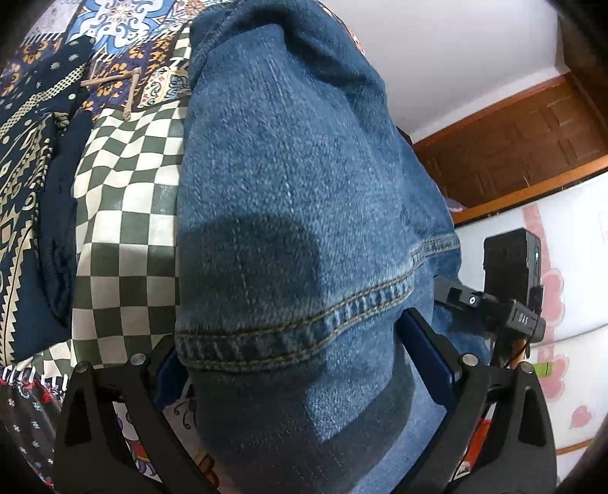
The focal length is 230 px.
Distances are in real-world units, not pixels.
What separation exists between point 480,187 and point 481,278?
942mm

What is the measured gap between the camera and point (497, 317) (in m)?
0.118

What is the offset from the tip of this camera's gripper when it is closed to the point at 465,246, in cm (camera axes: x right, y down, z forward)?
(83.4, -3.0, 87.5)

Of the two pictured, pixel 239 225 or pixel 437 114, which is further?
pixel 437 114

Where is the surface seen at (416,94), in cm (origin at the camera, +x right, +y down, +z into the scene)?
(83.3, -113.4, 132.5)

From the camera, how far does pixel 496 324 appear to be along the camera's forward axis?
0.117 m

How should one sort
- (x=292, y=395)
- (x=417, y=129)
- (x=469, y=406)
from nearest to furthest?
(x=469, y=406), (x=292, y=395), (x=417, y=129)

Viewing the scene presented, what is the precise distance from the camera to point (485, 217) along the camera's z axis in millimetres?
909

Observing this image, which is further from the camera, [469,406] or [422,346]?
[422,346]

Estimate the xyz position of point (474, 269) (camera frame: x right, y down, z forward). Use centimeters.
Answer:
(85.4, 11.9, 94.9)

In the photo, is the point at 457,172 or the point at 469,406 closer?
the point at 469,406

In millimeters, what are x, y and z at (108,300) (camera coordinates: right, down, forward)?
(-109, 30, 93)

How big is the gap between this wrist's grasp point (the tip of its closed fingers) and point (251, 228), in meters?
0.072

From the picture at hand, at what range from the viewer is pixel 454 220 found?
1010mm

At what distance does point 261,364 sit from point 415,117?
7.008 feet

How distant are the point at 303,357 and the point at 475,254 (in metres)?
1.234

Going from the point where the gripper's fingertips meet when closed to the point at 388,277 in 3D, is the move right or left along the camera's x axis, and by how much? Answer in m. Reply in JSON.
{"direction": "right", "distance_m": 0.034}

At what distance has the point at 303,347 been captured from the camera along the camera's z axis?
67mm

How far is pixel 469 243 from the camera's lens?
98.4 cm

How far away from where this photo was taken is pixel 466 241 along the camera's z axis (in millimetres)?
1002

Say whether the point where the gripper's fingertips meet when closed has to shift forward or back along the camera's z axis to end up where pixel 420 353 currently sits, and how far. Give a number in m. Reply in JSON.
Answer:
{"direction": "back", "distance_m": 0.047}

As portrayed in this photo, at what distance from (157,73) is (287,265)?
0.185 metres

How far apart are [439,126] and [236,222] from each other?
2221mm

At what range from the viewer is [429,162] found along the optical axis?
5.734 ft

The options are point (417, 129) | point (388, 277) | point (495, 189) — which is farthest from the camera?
point (417, 129)

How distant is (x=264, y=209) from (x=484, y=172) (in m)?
1.999

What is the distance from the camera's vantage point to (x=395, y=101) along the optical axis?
142.6 cm
